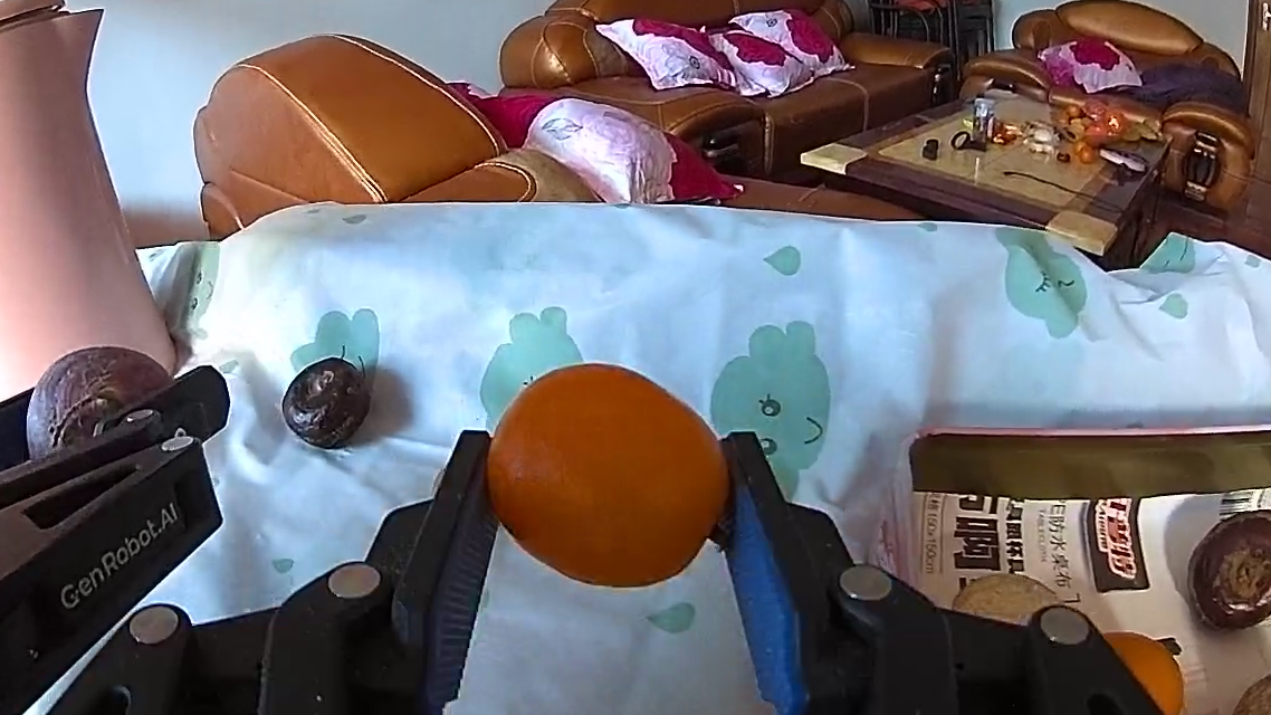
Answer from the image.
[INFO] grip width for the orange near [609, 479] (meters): 0.037
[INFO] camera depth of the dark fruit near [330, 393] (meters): 0.263
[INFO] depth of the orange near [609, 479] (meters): 0.099
